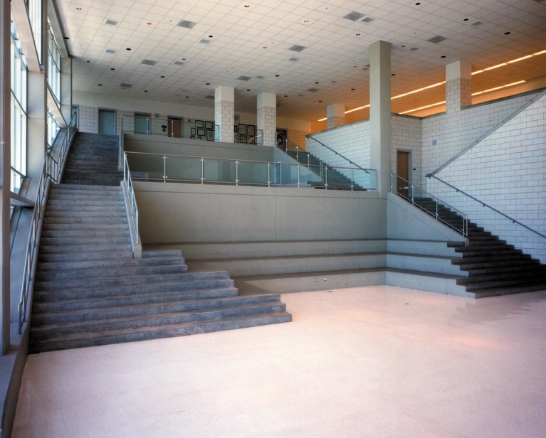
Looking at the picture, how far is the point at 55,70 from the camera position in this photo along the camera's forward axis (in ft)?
52.1

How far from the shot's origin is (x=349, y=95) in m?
22.8

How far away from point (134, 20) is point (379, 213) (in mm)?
10130

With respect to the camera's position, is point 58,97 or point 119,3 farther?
point 58,97

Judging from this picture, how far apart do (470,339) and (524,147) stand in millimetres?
8867

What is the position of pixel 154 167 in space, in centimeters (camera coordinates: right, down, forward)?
(-323, -141, 1207)

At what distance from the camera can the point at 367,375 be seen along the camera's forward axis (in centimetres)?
514

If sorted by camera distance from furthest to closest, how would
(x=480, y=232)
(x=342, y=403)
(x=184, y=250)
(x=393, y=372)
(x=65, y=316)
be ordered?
(x=480, y=232) → (x=184, y=250) → (x=65, y=316) → (x=393, y=372) → (x=342, y=403)

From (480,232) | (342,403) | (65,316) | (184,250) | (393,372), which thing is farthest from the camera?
(480,232)

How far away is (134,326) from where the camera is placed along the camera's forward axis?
22.2 ft

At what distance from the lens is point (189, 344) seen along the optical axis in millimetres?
6415

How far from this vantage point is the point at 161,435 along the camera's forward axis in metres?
3.65

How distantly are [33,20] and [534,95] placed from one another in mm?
13785

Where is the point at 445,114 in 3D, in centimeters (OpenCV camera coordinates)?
(671, -408, 1753)

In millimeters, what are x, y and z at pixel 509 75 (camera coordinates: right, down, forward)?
(10040, -6111, 19266)

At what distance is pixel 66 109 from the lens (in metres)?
17.9

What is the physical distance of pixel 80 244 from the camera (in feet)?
27.8

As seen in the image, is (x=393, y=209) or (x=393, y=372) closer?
(x=393, y=372)

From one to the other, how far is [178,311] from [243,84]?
15701 millimetres

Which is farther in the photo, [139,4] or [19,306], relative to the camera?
[139,4]

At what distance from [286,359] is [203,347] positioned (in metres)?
1.27

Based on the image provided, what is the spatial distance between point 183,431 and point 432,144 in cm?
1677

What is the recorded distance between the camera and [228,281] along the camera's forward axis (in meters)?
8.42
